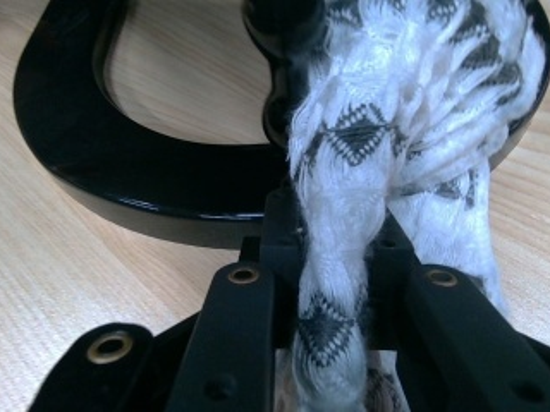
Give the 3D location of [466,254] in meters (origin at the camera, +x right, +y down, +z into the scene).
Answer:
(0.050, 0.013, 0.095)

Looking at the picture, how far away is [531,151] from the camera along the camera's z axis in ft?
0.470

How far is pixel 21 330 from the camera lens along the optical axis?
12.7 centimetres

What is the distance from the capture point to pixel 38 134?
0.150 metres

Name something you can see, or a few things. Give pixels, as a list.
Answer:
- white rope (339, 258)

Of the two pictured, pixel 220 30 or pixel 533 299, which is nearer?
pixel 533 299

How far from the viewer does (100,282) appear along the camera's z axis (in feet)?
0.439

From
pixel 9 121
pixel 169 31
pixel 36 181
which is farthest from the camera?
pixel 169 31

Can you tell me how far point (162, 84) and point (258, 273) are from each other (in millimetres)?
151

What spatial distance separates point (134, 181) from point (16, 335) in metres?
0.066

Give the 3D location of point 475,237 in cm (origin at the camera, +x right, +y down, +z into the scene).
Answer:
(5.2, 0.8, 9.5)

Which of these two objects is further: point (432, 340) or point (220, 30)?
point (220, 30)

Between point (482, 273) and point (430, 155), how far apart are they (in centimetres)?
3.4

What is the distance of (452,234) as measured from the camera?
96 mm

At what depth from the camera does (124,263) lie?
137 millimetres

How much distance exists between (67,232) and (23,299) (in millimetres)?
28

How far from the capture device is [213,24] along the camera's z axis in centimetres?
22.0

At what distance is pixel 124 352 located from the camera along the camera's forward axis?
5.8cm
